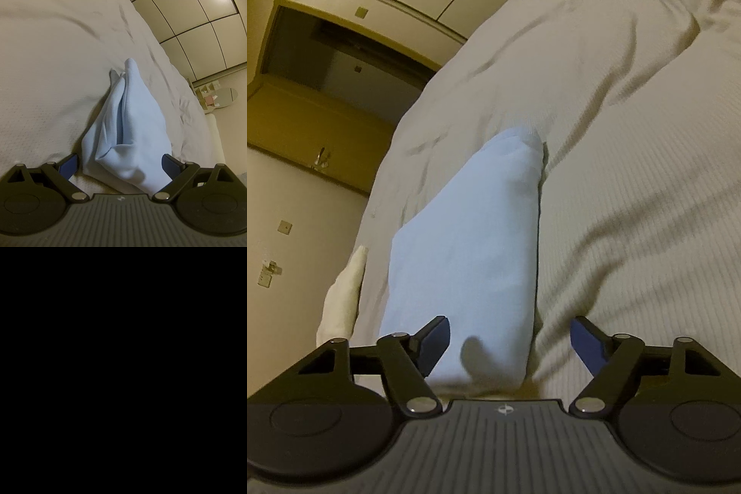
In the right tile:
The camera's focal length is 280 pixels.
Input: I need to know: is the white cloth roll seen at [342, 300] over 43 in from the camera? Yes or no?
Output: no
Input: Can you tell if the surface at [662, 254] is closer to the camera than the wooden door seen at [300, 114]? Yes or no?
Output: yes
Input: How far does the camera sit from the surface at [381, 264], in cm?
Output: 59.3
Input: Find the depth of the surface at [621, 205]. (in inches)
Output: 5.8
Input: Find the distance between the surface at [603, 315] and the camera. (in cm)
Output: 13.2
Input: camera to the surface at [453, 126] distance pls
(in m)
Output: 0.524
